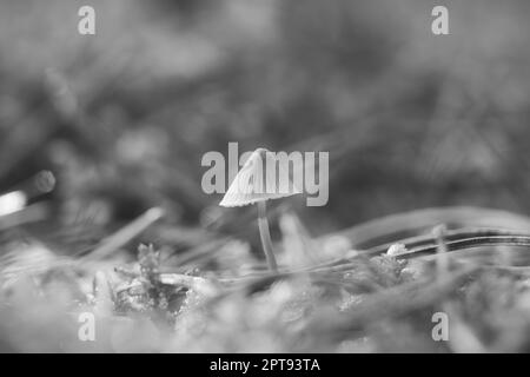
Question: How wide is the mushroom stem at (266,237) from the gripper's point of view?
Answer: 0.2 cm

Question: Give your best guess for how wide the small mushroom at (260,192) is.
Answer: 1.8 cm

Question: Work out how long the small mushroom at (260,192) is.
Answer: 2.9 cm

